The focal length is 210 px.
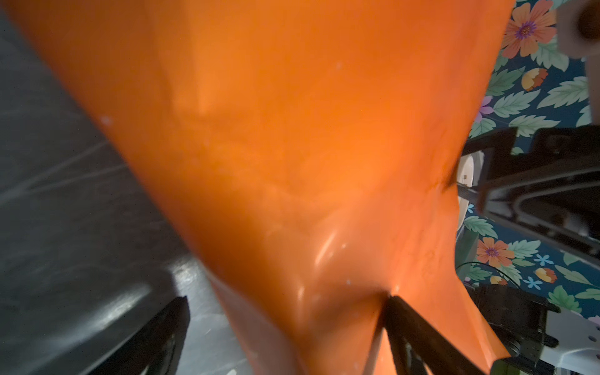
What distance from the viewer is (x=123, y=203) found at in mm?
80

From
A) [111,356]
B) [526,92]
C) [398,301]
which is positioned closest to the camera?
[111,356]

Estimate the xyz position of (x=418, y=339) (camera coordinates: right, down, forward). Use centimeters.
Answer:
(4.5, 4.9, 7.3)

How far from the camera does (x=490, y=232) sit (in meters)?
0.601

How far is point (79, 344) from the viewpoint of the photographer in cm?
7.8

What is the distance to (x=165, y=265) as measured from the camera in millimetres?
94

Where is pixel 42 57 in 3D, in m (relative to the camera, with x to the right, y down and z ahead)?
(-0.075, -0.038, 0.063)

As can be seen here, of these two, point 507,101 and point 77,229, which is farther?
point 507,101

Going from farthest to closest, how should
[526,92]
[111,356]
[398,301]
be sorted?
[526,92] > [398,301] > [111,356]

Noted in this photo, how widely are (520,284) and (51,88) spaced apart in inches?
37.54

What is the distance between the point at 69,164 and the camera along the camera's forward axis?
0.069 metres

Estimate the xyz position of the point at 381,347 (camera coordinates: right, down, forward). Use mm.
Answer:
(42, 67, 94)

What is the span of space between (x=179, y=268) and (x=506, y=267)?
2.856 feet

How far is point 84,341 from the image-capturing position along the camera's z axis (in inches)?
3.11

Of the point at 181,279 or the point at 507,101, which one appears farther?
the point at 507,101

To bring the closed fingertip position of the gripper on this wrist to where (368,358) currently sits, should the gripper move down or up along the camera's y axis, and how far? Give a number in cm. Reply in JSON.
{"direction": "down", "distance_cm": 1.8}

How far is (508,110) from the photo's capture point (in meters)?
0.476

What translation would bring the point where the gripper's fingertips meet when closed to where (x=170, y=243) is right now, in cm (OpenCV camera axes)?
(-5.2, -2.9, -0.1)

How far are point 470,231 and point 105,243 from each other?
0.833m

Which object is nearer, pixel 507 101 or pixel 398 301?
pixel 398 301

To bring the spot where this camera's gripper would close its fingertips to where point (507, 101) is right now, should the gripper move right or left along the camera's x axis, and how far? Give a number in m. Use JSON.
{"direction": "right", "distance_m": 0.493}

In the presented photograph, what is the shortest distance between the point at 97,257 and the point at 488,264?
902 millimetres

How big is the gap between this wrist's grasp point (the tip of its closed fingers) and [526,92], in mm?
667

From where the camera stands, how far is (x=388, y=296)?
0.099m

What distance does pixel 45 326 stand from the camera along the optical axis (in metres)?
0.071

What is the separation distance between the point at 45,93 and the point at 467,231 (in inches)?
33.40

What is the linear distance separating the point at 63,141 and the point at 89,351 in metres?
0.075
